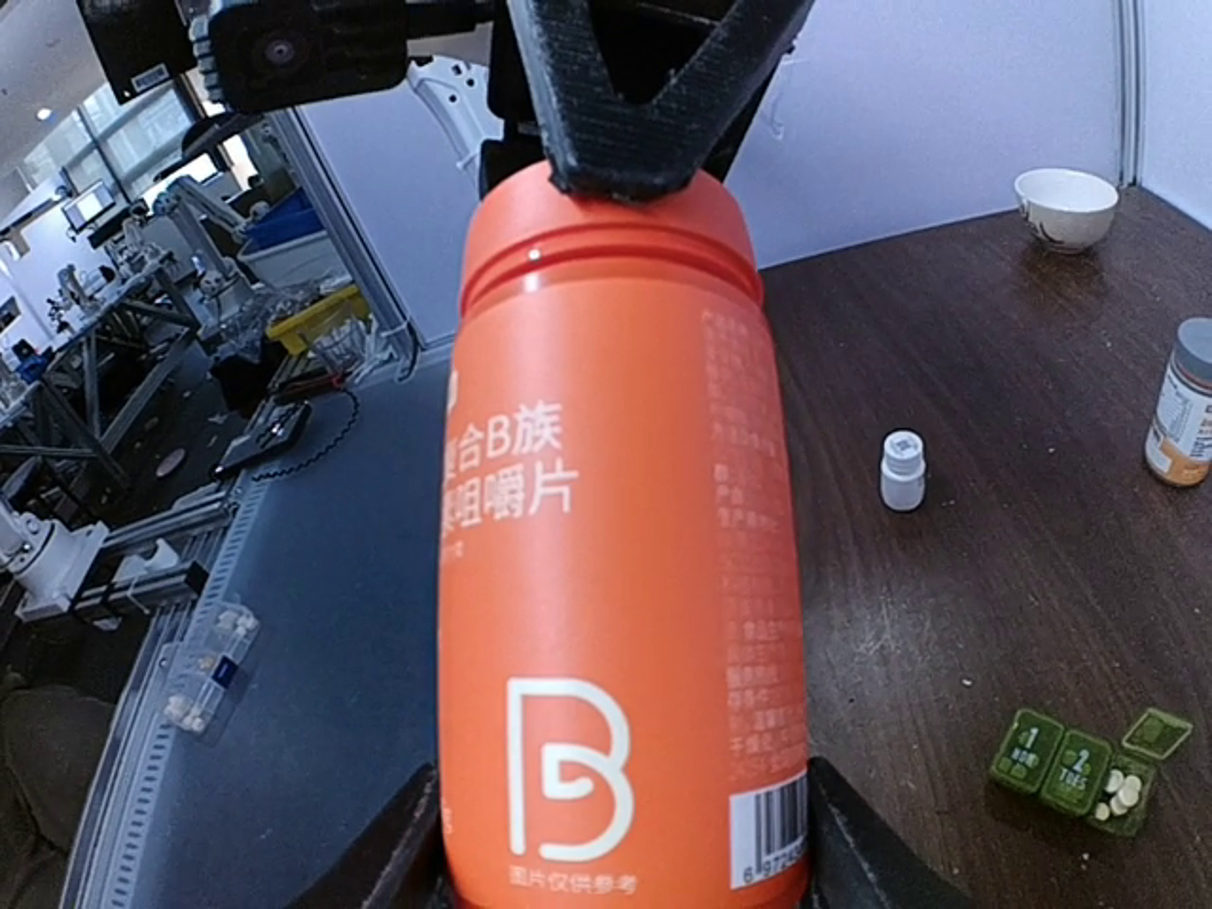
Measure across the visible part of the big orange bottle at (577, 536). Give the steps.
Physical size: about 4.6 cm
Endpoints: (442, 536), (792, 536)
Size in pixels = 792 - 442 = 350 px
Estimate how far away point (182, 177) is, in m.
0.989
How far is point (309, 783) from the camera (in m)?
0.379
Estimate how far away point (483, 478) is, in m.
0.078
